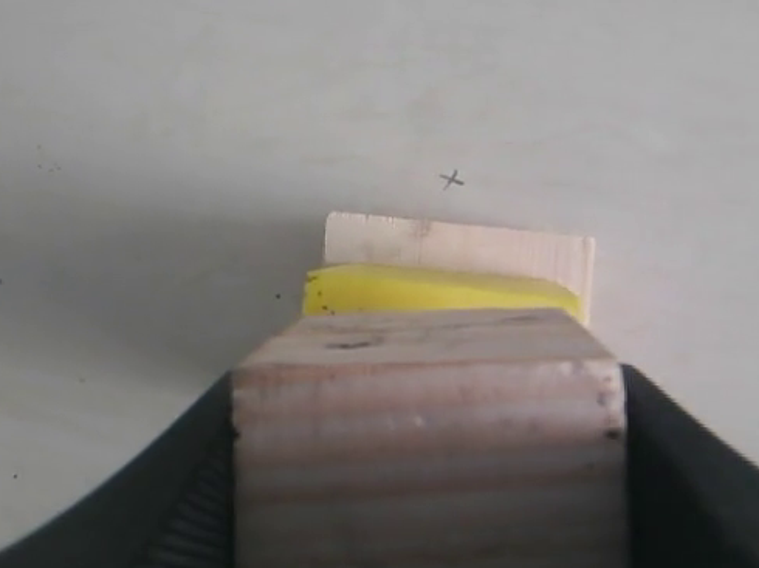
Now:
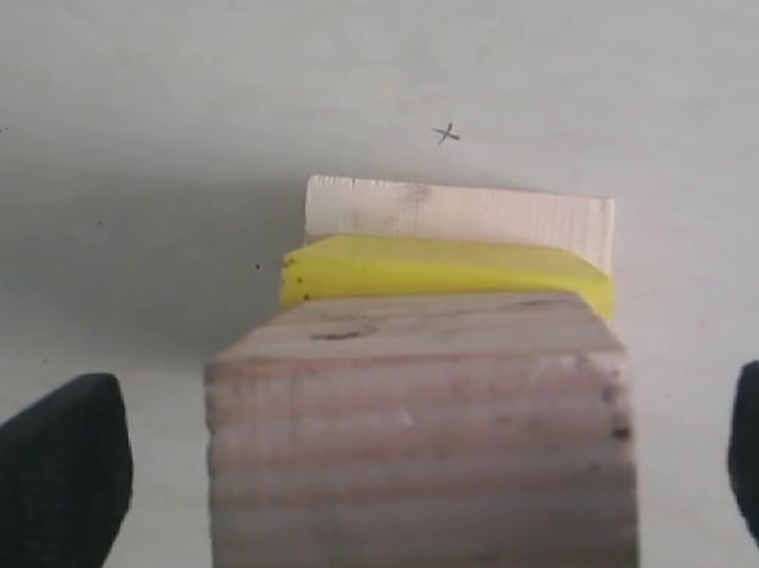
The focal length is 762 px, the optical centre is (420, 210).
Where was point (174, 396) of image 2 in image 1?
hidden
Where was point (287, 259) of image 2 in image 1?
[309, 275]
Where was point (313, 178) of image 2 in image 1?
[332, 214]
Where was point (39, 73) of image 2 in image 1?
[87, 118]
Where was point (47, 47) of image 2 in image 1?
[95, 95]
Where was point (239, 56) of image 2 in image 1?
[266, 106]
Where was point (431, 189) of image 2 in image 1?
[434, 225]
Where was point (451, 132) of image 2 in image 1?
[456, 178]
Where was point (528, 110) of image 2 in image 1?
[524, 159]
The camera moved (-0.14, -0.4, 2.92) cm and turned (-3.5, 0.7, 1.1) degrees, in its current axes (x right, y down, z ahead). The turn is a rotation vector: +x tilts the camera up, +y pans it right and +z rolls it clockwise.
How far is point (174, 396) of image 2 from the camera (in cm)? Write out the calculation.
Same point in image 1: hidden, so can't triangulate
Depth by eye ≈ 28.7 cm
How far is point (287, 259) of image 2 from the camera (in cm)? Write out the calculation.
Same point in image 1: (309, 275)
Lens distortion: small
Corrected for the turn = (309, 275) rotated by (3.5, -0.7, -1.1) degrees = (301, 231)
Shift in y = 231 − 259 = -28 px
Pixels from centre = 231 − 210 = 21 px
Depth = (focal length × move down − pixels from centre × move ahead) ÷ shift = (762 × (-0.4) − 21 × 2.92) ÷ (-28) = (-304.8 − 61.32) ÷ (-28) = -366.12 ÷ (-28) = 13.1 cm
